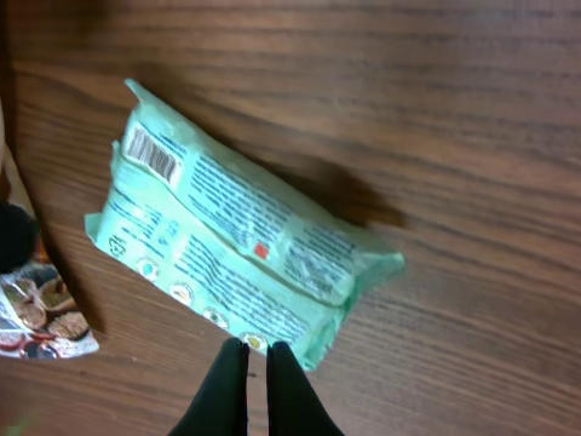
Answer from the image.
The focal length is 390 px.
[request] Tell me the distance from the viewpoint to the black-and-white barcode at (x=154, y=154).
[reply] roughly 15.4 cm
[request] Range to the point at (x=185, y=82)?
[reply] roughly 15.9 cm
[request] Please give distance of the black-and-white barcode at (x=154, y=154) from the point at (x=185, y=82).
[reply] roughly 3.3 cm
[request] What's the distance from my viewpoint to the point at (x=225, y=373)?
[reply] roughly 7.4 cm
